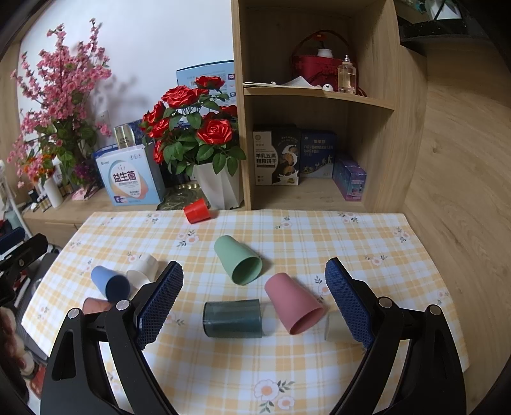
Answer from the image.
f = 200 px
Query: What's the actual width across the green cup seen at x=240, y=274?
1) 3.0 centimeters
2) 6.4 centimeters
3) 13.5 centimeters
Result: 2
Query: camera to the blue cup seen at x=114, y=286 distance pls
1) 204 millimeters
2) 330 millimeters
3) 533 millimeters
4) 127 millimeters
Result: 2
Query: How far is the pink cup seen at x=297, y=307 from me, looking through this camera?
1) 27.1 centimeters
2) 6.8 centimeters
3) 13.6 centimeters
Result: 1
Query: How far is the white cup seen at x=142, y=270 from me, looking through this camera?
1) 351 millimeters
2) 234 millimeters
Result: 1
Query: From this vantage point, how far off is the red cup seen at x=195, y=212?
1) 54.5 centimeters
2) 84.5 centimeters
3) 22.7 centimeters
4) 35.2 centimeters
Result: 1
